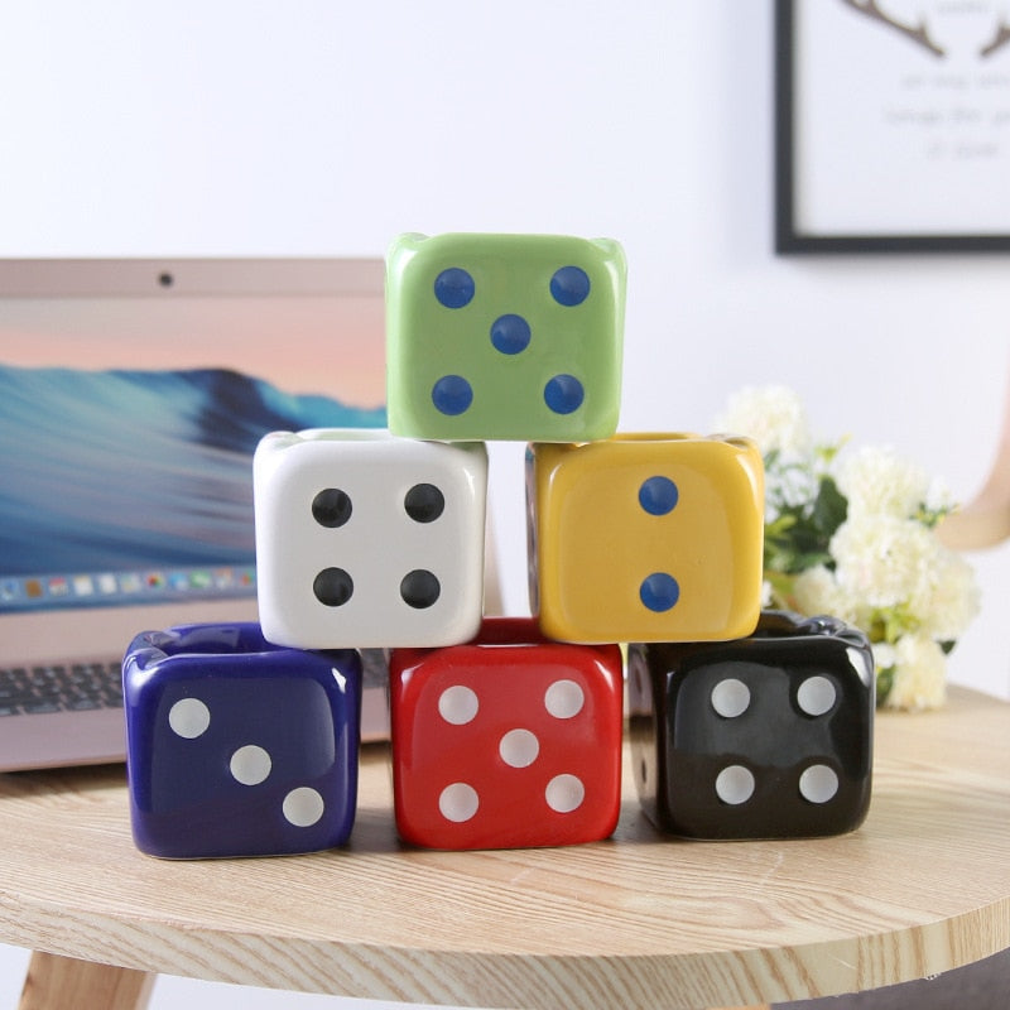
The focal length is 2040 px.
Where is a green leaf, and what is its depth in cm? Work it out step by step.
Pixel: (830, 508)
Edges: (828, 539), (830, 477)
Apparent span = √((830 − 828)² + (539 − 477)²) = 62 px
True span ≈ 3.3 cm
Depth = focal length × true span ÷ apparent span = 2040 × 3.3 ÷ 62 = 108.6 cm
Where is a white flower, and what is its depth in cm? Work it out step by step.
Pixel: (768, 419)
Edges: (727, 404), (809, 434)
Apparent span = √((809 − 727)² + (434 − 404)²) = 87 px
True span ≈ 4.7 cm
Depth = focal length × true span ÷ apparent span = 2040 × 4.7 ÷ 87 = 110.2 cm
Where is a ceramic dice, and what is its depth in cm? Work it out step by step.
Pixel: (756, 730)
Edges: (633, 753), (873, 710)
Apparent span = √((873 − 633)² + (753 − 710)²) = 244 px
True span ≈ 9.8 cm
Depth = focal length × true span ÷ apparent span = 2040 × 9.8 ÷ 244 = 81.9 cm
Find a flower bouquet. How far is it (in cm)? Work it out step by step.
Pixel: (859, 546)
Edges: (750, 389), (944, 697)
Apparent span = √((944 − 750)² + (697 − 389)²) = 364 px
True span ≈ 18.5 cm
Depth = focal length × true span ÷ apparent span = 2040 × 18.5 ÷ 364 = 103.7 cm
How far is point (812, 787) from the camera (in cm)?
81.5
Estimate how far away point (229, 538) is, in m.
1.070
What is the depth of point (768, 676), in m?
0.814
